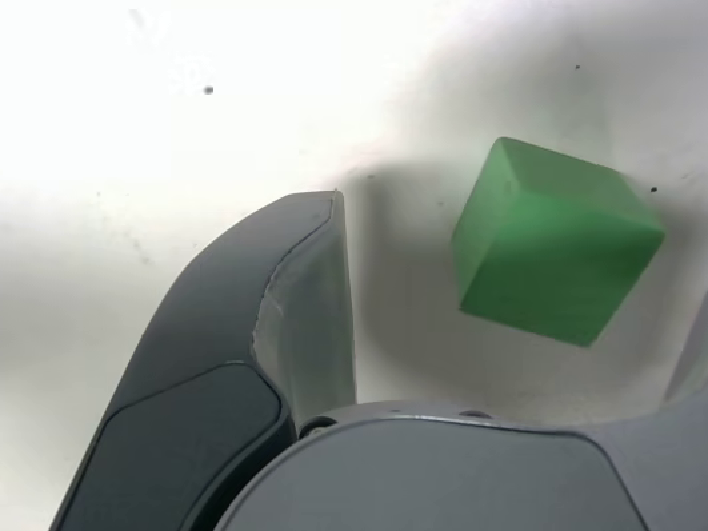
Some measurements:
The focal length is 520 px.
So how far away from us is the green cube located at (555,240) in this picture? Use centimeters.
13.1 cm.
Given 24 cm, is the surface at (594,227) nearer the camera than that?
Yep.
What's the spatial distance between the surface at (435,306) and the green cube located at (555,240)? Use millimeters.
71 mm.
